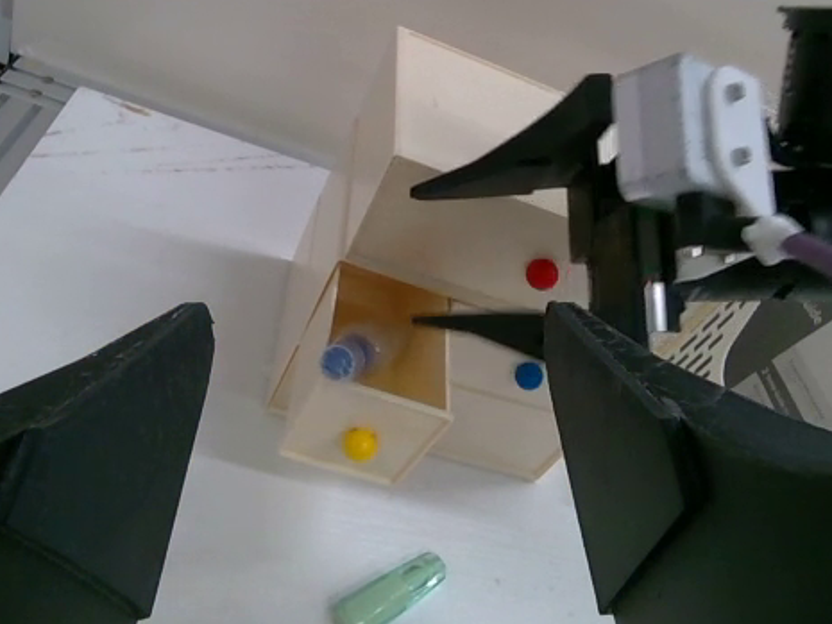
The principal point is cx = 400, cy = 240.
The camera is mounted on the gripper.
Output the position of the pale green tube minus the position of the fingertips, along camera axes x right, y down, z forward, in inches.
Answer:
(-0.7, 8.1, 10.5)
